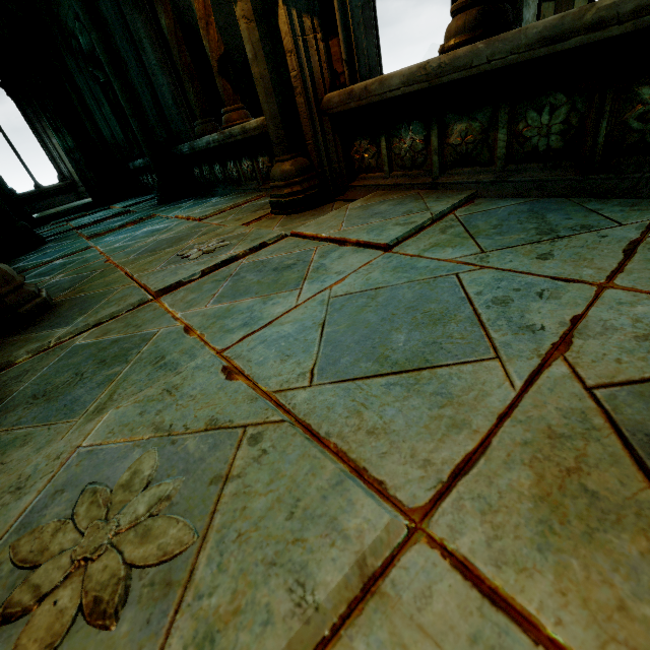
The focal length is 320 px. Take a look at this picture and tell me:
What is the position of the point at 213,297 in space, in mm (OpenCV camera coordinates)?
(-590, -148, 1726)

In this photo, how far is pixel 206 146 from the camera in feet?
14.9

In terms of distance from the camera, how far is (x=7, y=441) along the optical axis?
1.09 metres

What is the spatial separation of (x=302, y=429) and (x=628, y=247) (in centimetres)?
137

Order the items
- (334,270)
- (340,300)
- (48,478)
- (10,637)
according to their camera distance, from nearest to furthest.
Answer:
(10,637) < (48,478) < (340,300) < (334,270)

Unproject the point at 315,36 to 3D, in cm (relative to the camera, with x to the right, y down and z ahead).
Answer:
(-7, -217, 244)

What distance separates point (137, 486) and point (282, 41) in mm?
3150

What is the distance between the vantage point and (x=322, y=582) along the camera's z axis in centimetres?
52

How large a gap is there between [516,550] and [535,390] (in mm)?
380

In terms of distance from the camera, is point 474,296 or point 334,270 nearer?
point 474,296

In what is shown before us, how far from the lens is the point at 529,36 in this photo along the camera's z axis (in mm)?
1536

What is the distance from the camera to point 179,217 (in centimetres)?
416

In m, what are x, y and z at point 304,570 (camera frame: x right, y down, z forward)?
(-0.03, 0.41, 0.54)

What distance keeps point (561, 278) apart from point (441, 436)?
2.65 ft

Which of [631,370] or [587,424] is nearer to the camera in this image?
[587,424]

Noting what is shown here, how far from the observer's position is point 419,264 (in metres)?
1.49

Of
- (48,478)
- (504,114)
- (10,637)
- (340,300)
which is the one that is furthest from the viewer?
(504,114)

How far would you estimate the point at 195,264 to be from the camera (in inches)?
85.0

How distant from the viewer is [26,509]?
78 cm

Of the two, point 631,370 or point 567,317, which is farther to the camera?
point 567,317

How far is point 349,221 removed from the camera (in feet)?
7.14

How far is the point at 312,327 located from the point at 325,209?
6.38ft

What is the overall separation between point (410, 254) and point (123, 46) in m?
6.08
